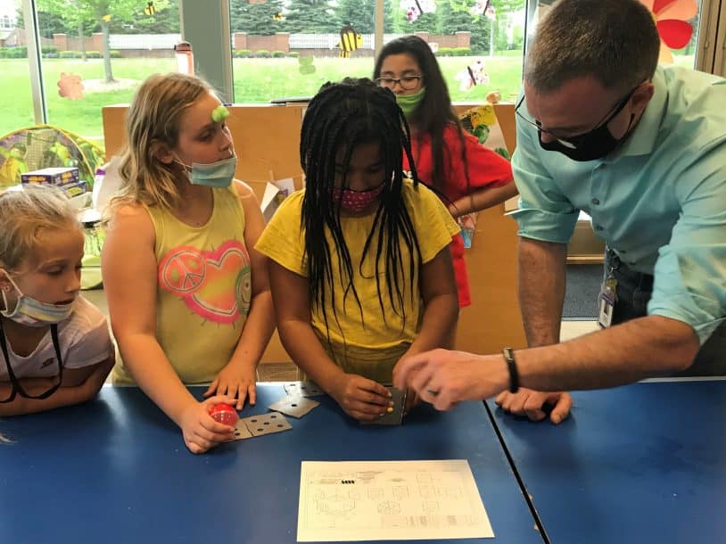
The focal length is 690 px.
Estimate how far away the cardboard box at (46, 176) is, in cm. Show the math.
Opposite edges: (20, 176), (79, 177)
Real span ≈ 32.5 cm
Span in the image = √((79 − 20)² + (177 − 176)²) = 59 px
Depth = focal length × real span / span in the image = 690 × 32.5 / 59 = 380.1 cm
